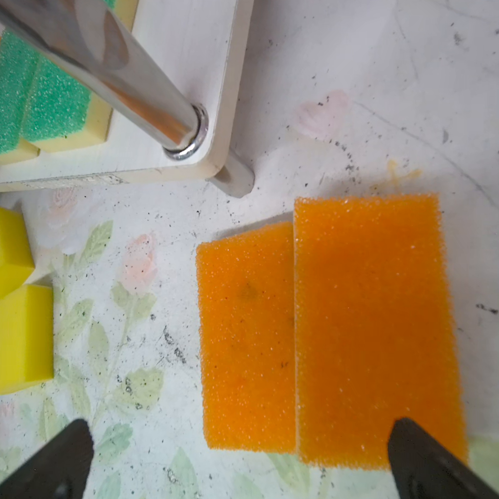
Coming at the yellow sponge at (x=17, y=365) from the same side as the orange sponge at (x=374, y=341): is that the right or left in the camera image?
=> right
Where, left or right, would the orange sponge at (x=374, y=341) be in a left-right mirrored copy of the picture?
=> left
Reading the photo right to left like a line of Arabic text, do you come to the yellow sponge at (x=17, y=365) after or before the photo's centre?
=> after
